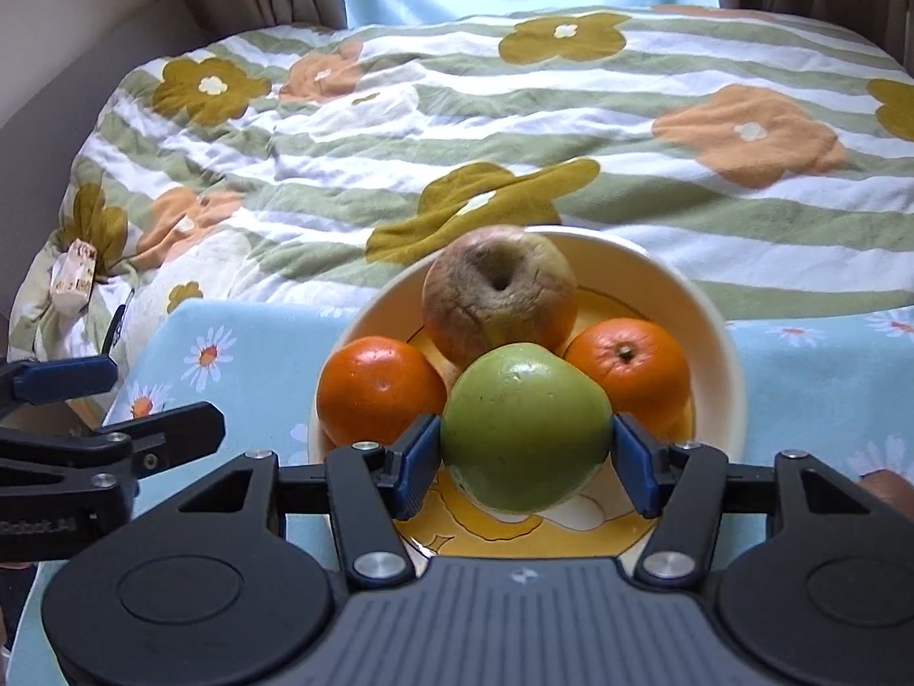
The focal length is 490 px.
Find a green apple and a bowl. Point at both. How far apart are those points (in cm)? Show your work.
Green apple: pixel (524, 423), depth ≈ 12.0 cm
Bowl: pixel (620, 280), depth ≈ 25.2 cm
Difference in the image plane ≈ 6.6 cm
Depth difference = 25.2 − 12.0 = 13.2 cm
Distance = √(difference in the image plane² + depth difference²) = √(6.6² + 13.2²) = 14.8 cm
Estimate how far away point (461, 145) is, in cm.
73.4
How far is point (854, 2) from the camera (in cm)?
87.3
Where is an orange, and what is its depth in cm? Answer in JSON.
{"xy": [374, 384], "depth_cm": 19.8}
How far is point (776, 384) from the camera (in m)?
0.22
